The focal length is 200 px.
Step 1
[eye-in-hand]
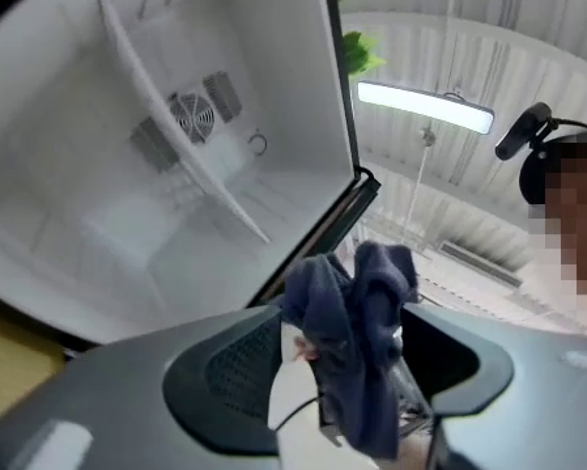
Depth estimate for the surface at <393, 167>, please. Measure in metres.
2.21 metres.
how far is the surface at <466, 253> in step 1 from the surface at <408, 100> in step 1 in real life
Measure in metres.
2.49 metres.
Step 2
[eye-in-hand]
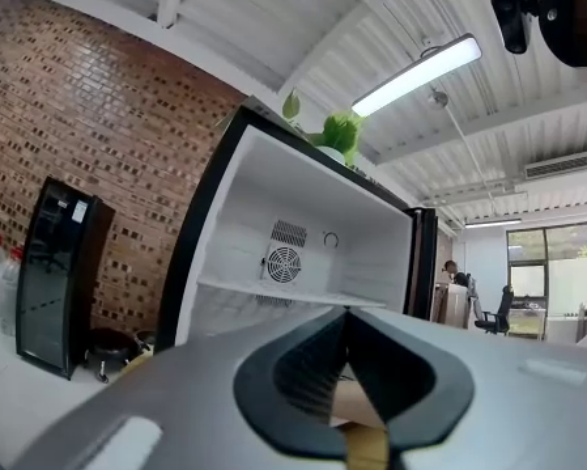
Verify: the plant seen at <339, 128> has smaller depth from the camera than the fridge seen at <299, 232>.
Yes.
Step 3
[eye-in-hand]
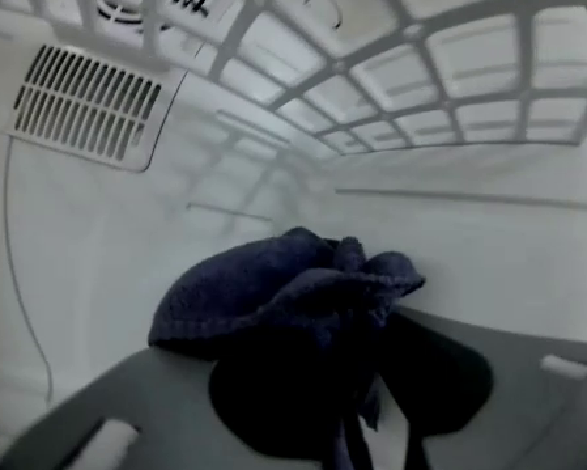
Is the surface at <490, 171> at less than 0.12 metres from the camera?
Yes.
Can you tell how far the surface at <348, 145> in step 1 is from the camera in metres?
0.30 metres.
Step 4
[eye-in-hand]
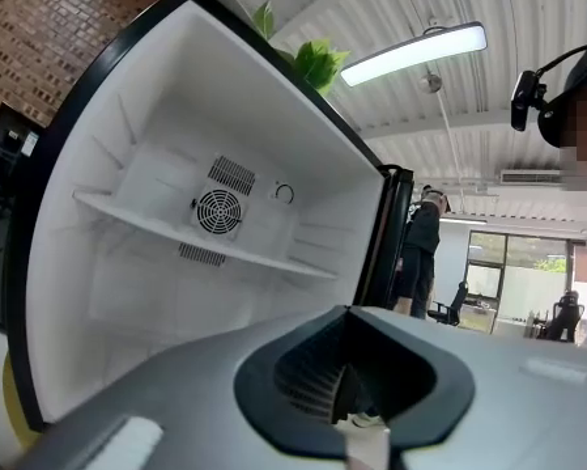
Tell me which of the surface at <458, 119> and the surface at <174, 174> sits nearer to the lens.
The surface at <174, 174>.
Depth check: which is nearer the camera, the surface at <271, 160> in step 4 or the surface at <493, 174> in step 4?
The surface at <271, 160> in step 4.
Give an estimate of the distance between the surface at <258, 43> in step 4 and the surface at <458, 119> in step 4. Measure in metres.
2.46 metres.
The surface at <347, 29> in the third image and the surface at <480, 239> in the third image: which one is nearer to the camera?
The surface at <480, 239> in the third image.
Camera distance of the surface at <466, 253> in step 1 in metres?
2.29 metres.
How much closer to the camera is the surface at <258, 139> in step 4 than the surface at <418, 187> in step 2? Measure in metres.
2.72 metres.
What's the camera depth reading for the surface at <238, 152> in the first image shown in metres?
0.39 metres.
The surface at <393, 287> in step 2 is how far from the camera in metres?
0.38 metres.
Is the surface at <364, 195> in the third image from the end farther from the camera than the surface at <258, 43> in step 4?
Yes.
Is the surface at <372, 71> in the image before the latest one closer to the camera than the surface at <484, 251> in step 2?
Yes.
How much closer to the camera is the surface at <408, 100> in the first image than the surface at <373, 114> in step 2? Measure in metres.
0.78 metres.
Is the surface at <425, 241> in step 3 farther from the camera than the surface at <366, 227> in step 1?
No.
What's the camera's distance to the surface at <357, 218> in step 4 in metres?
0.34 metres.
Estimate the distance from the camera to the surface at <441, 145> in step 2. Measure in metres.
1.78 metres.
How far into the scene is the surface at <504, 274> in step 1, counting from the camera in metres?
1.89 metres.
